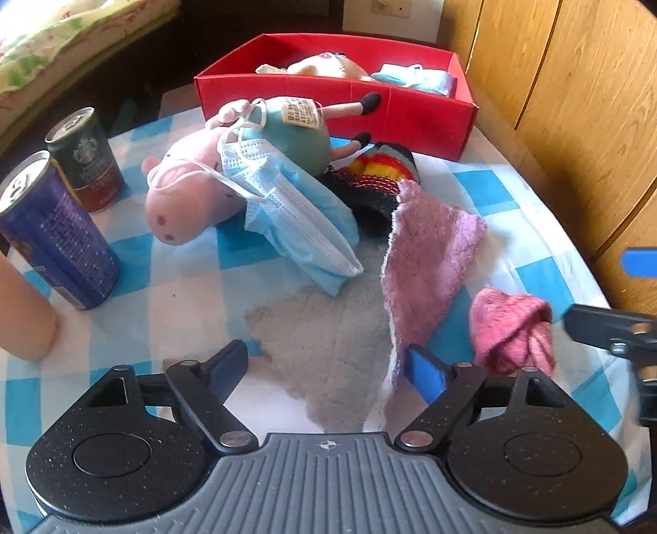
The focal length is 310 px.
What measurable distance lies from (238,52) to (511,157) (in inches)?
26.31

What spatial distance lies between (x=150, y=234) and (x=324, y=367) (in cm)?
17.0

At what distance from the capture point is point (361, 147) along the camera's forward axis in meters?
0.246

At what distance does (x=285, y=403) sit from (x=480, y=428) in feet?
0.387

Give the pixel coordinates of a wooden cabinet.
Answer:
(575, 123)

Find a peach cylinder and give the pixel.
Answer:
(20, 311)

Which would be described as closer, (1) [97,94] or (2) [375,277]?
(2) [375,277]

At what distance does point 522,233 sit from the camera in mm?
229

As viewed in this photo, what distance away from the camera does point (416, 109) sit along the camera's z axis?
23.1 centimetres

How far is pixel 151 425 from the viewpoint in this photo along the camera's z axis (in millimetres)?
59

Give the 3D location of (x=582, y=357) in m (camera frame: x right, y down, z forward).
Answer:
(0.198, 0.062, 0.172)

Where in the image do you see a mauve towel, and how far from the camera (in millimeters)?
(431, 263), 185 millimeters

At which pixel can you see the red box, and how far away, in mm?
(410, 115), 238 mm

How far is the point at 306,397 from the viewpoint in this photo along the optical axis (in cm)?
15.9

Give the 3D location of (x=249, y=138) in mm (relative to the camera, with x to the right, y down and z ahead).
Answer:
(-52, -92, 183)

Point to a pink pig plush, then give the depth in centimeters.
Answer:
[184,197], 15.6 centimeters

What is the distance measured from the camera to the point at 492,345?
5.79 inches

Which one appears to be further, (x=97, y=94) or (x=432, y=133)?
(x=97, y=94)

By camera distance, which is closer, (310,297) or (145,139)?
(310,297)

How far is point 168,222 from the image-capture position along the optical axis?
0.153 meters

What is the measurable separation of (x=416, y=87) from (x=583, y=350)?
1.002 feet

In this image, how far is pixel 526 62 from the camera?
1.559ft

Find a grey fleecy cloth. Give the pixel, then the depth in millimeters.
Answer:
(328, 341), 177 millimeters
